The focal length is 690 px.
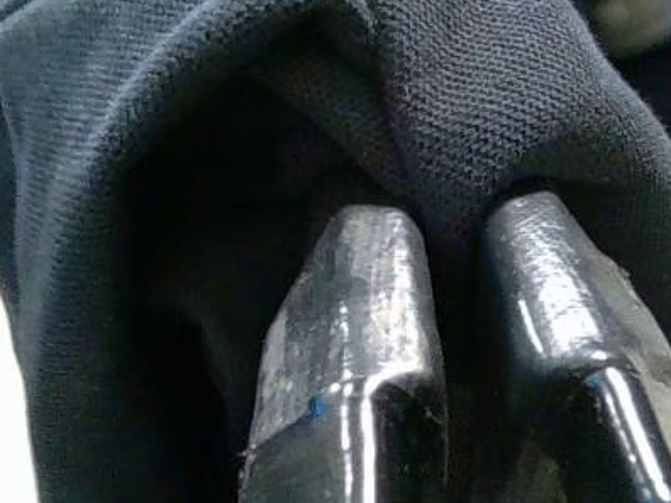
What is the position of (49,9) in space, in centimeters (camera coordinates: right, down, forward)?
(-3.6, -3.1, 8.8)

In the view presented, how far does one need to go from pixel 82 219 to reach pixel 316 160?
28 millimetres

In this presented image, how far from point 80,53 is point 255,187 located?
1.05 inches

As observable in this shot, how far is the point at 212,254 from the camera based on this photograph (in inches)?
3.60

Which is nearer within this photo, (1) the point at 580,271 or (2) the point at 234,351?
(1) the point at 580,271

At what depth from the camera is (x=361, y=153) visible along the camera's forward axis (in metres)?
0.08

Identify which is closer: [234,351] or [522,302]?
[522,302]

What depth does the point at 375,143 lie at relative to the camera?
0.08m

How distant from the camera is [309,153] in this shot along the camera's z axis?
3.45 inches

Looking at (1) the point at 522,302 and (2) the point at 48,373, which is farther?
(2) the point at 48,373

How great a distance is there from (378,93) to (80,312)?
0.146 ft

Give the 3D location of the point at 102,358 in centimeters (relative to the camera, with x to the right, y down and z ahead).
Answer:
(-2.8, 1.3, 8.8)

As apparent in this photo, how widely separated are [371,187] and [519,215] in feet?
0.06

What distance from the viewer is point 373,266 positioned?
6.6 centimetres

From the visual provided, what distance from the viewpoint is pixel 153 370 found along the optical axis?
0.305 ft

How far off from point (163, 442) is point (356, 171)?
0.04 m

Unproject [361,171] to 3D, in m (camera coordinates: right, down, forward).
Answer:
(0.003, -0.010, 0.084)

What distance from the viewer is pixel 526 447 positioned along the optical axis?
0.204ft

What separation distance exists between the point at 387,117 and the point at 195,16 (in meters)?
0.03

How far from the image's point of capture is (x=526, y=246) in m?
0.07

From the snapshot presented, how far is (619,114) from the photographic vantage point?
0.08m
